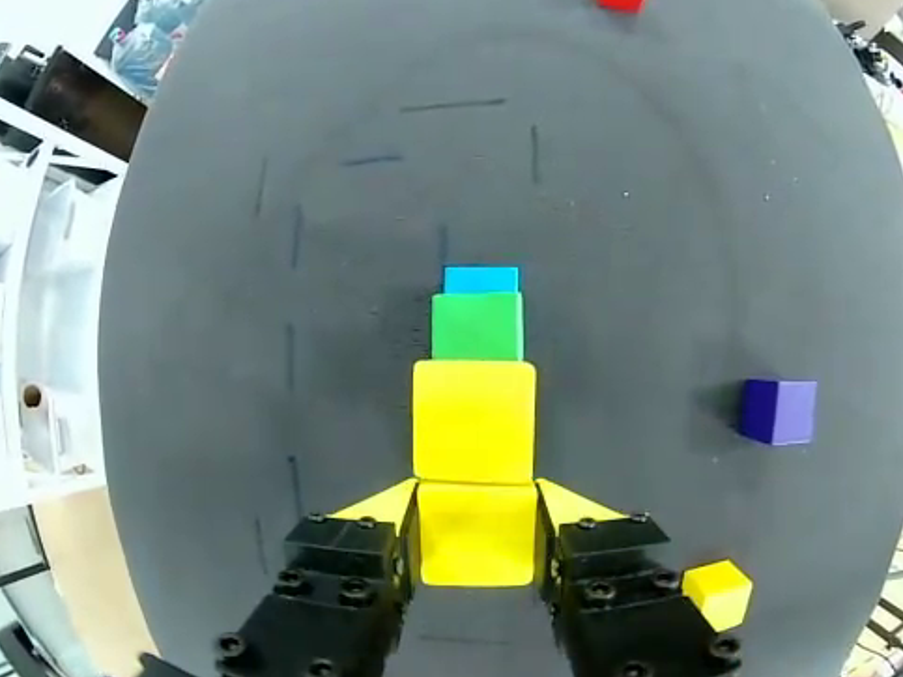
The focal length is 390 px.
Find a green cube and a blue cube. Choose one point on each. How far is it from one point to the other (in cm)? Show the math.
Green cube: pixel (477, 330), depth ~ 12.4 cm
Blue cube: pixel (481, 281), depth ~ 15.6 cm
Offset in the image plane ~ 2.0 cm
Depth offset = 15.6 - 12.4 = 3.2 cm
Total distance = sqrt(offset in the image plane**2 + depth offset**2) = sqrt(2.0**2 + 3.2**2) = 3.8 cm
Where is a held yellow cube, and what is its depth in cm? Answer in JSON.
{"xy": [477, 533], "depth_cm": 9.2}
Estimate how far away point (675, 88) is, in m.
0.18
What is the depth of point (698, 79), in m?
0.18
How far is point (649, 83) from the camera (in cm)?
18.5
